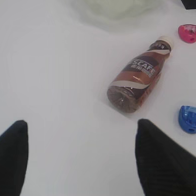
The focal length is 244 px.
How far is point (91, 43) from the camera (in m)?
0.498
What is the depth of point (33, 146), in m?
0.367
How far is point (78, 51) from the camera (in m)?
0.484
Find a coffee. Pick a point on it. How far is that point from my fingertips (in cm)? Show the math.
Where the fingertips would meet: at (81, 137), depth ≈ 12.0 cm
Coffee: at (139, 80), depth ≈ 36.7 cm
Ahead = object depth - fingertip depth = 36.7 - 12.0 = 24.7 cm
Right of the fingertips ≈ 9.1 cm
Down from the fingertips ≈ -2.0 cm
Distance = sqrt(ahead^2 + right^2 + down^2) = sqrt(24.7^2 + 9.1^2 + (-2.0)^2) = 26.4 cm
